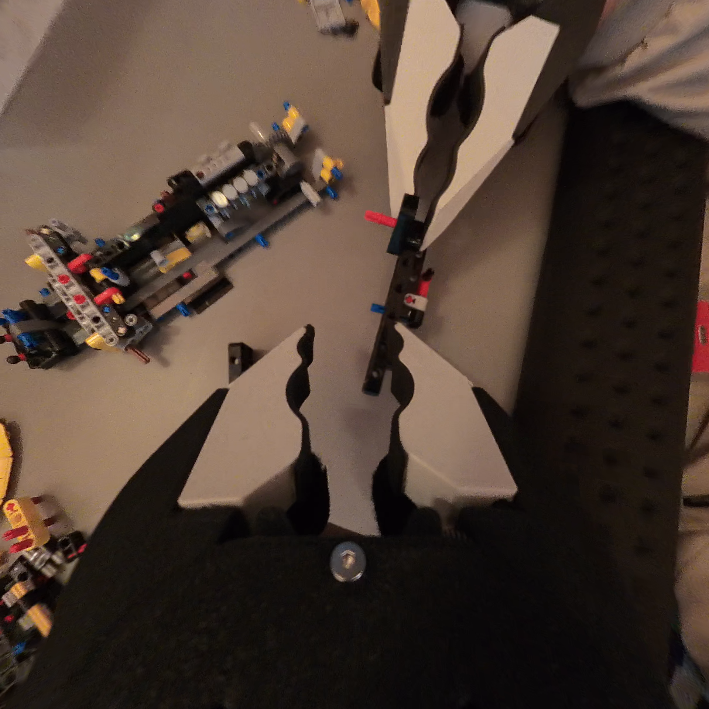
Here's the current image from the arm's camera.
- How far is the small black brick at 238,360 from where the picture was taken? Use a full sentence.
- The camera sees the small black brick at 238,360 at a depth of 17.9 cm.
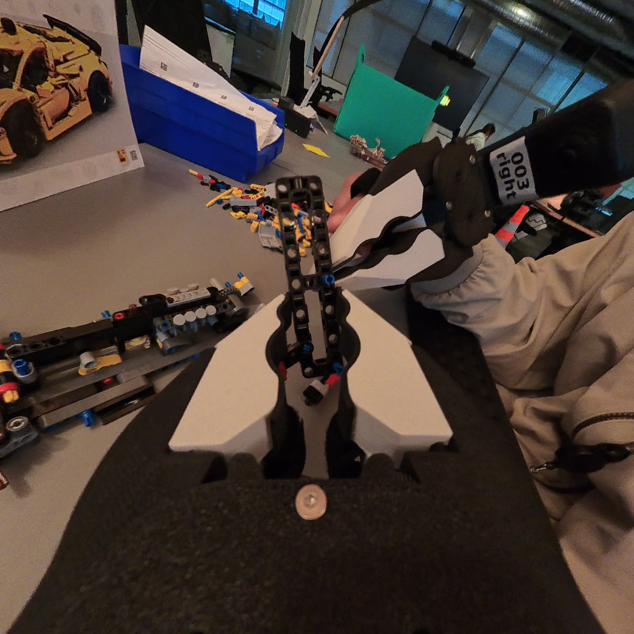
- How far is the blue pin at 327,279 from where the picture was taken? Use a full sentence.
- The camera sees the blue pin at 327,279 at a depth of 13.5 cm.
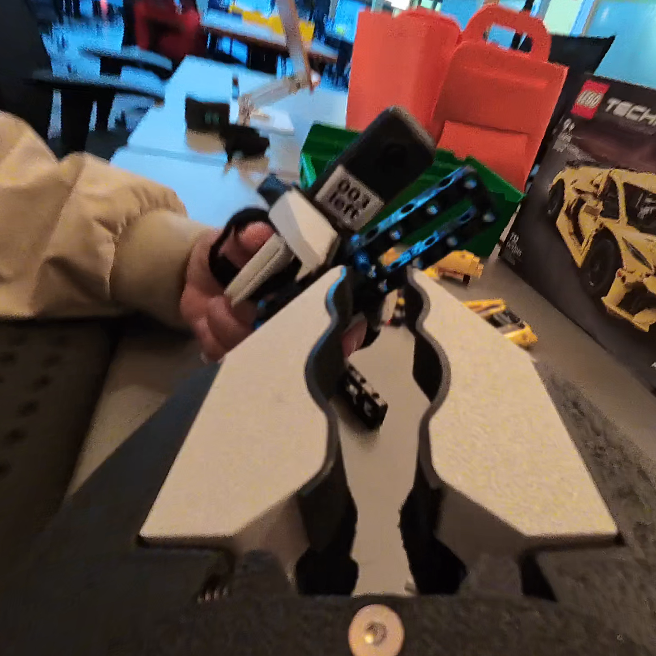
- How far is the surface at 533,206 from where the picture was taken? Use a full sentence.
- The camera sees the surface at 533,206 at a depth of 59.6 cm.
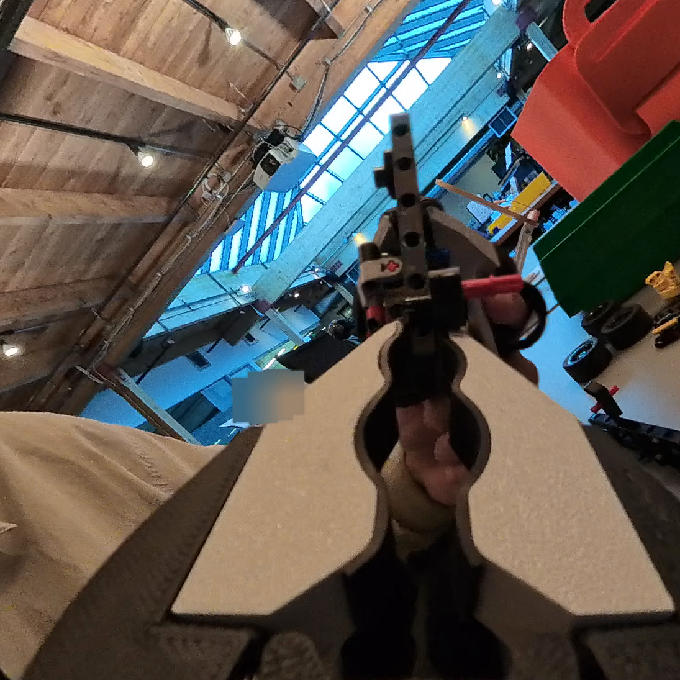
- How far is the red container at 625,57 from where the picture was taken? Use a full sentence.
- The camera sees the red container at 625,57 at a depth of 64.4 cm.
